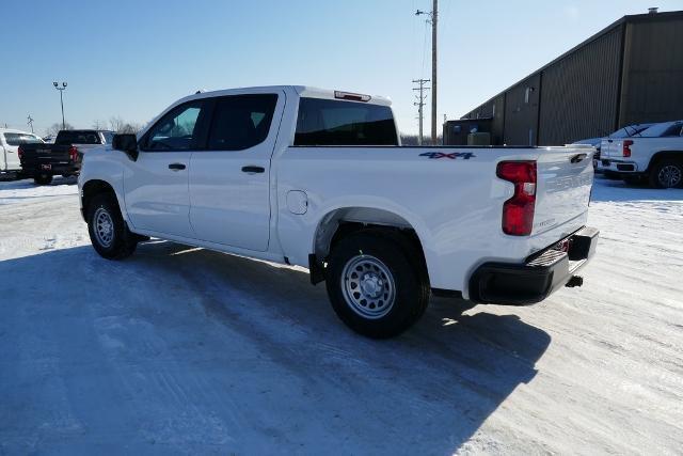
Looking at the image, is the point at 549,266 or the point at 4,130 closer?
the point at 549,266

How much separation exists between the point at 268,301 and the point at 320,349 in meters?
1.14

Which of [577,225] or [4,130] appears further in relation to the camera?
[4,130]

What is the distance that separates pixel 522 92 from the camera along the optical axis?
120 ft

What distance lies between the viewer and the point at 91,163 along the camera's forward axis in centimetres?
598

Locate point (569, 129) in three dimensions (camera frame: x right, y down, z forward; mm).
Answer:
(12316, -5307, 26281)

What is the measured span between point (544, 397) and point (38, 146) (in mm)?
17509

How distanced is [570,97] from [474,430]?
27.5 m

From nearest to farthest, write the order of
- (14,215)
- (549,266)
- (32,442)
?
1. (32,442)
2. (549,266)
3. (14,215)

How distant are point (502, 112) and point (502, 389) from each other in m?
46.0

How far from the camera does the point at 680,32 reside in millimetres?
19500

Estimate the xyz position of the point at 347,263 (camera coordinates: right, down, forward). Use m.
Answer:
(0.04, 0.27, 3.72)

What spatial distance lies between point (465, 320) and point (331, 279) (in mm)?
1222

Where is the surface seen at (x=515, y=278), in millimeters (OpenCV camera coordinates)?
(1077, 309, 3000)

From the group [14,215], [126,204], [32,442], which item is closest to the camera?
[32,442]

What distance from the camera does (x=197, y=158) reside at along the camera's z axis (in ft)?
15.5

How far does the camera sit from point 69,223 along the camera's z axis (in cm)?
864

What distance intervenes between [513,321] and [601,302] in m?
1.01

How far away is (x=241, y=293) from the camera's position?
475 centimetres

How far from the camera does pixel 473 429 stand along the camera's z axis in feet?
8.49

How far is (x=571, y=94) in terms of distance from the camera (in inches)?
1022

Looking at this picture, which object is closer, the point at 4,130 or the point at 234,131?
the point at 234,131

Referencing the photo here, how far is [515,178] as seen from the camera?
2.90 meters
